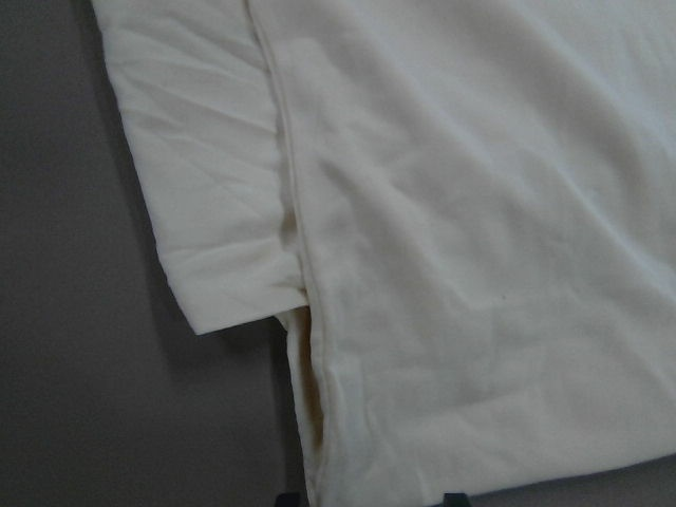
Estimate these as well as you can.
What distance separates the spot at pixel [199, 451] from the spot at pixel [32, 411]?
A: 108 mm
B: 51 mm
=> B: 51 mm
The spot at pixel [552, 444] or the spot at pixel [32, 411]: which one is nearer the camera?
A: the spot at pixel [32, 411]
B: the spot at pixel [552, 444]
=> A: the spot at pixel [32, 411]
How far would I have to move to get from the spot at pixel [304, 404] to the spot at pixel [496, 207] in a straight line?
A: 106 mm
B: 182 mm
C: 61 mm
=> A: 106 mm
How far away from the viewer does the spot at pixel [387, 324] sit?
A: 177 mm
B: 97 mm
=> A: 177 mm
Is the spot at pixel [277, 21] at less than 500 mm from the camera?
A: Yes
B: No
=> A: Yes
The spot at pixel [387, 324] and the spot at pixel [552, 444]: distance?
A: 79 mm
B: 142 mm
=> A: 79 mm
